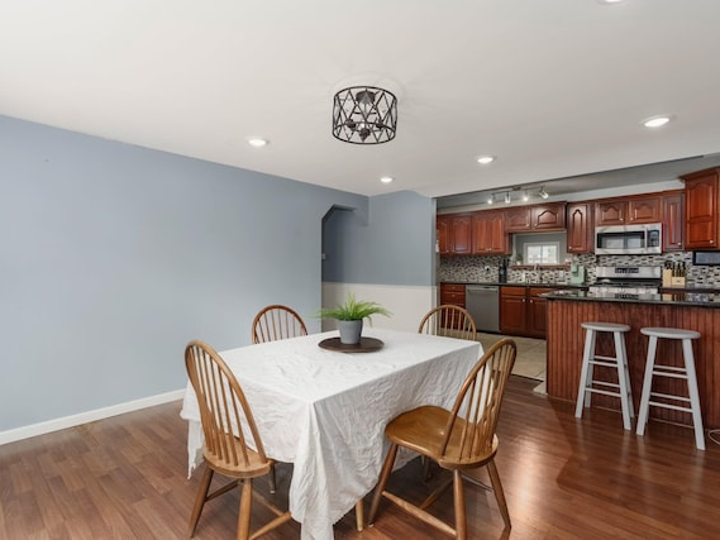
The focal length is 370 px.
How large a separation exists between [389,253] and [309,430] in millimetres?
3845

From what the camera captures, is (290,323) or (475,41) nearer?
(475,41)

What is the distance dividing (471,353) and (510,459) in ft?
2.38

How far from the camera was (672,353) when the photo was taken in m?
2.86

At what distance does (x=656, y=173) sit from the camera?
4494mm

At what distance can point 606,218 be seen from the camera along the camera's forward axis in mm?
5326

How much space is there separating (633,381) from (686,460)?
2.67ft

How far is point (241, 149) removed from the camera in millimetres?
3173

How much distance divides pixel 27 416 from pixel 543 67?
3.86 meters

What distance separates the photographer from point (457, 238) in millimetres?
6769

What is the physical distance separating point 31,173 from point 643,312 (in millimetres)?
4678

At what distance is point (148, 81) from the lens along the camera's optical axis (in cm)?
199

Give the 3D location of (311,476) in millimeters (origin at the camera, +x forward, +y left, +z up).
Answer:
(1359, 177, -758)

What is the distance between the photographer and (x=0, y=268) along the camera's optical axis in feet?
7.95

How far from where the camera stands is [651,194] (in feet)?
16.3

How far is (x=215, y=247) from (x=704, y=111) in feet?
12.6

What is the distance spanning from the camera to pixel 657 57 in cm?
177

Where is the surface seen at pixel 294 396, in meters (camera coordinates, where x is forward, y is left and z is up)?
(1.39, 0.25, -0.48)

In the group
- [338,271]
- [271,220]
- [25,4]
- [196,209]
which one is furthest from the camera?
[338,271]

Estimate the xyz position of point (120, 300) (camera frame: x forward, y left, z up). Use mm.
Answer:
(2939, 1914, -243)

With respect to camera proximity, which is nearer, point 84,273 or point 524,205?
point 84,273

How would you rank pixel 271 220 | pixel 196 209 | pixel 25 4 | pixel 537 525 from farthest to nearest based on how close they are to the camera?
pixel 271 220 → pixel 196 209 → pixel 537 525 → pixel 25 4

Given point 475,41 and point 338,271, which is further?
point 338,271
